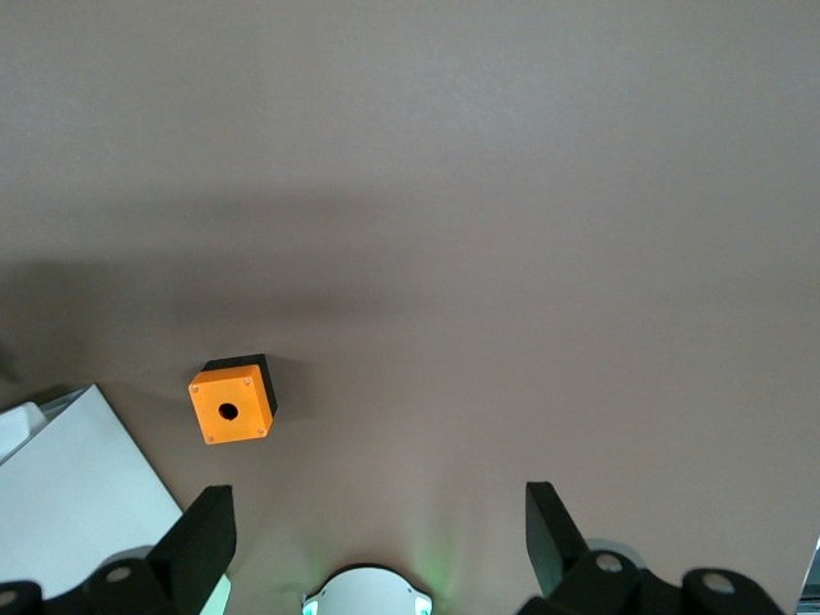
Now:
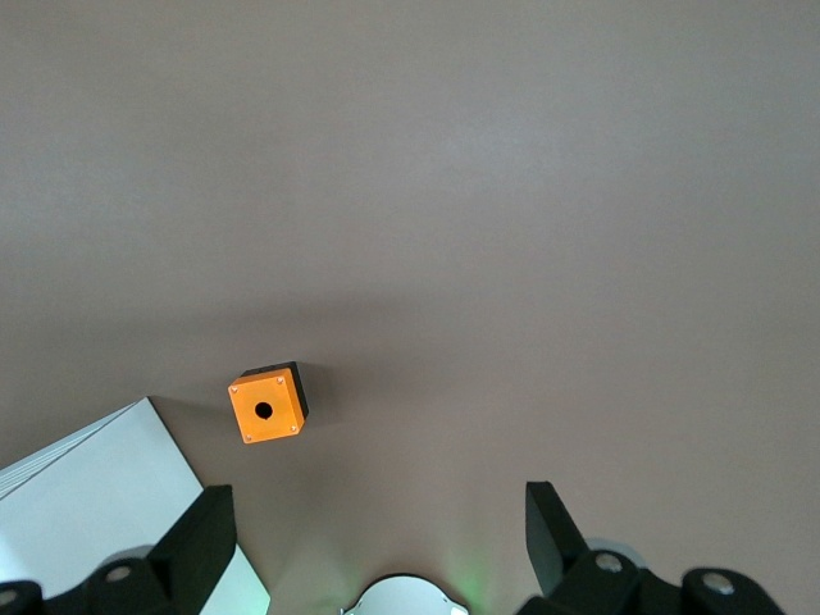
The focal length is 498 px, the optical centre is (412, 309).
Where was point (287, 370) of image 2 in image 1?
[255, 368]
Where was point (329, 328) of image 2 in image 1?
[303, 321]
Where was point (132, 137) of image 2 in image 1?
[67, 84]
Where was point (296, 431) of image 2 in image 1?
[264, 433]
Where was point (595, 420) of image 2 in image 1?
[575, 426]
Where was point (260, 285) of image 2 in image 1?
[225, 269]
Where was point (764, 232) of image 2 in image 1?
[772, 248]
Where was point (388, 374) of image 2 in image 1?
[365, 372]
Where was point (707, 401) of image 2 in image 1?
[688, 412]
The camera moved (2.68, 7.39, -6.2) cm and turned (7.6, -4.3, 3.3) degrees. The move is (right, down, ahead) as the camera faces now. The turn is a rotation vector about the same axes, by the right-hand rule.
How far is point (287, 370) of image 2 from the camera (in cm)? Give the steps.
Match in image 1: (255, 368)
Lens distortion: small
With the camera's turn undone = (255, 368) rotated by (-7.6, 4.3, -3.3) degrees = (297, 443)
Disparity in y = 443 − 370 = 73 px
Pixels from centre = 443 − 309 = 134 px
Depth = (focal length × move down − pixels from centre × move ahead) / disparity = (498 × 7.39 − 134 × (-6.2)) / 73 = (3680.22 − (-830.8)) / 73 = 4511.02 / 73 = 61.8 cm
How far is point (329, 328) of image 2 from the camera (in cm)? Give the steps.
Match in image 1: (303, 321)
Lens distortion: small
With the camera's turn undone = (303, 321) rotated by (-7.6, 4.3, -3.3) degrees = (343, 392)
Disparity in y = 392 − 328 = 64 px
Pixels from centre = 392 − 309 = 83 px
Depth = (focal length × move down − pixels from centre × move ahead) / disparity = (498 × 7.39 − 83 × (-6.2)) / 64 = (3680.22 − (-514.6)) / 64 = 4194.82 / 64 = 65.5 cm
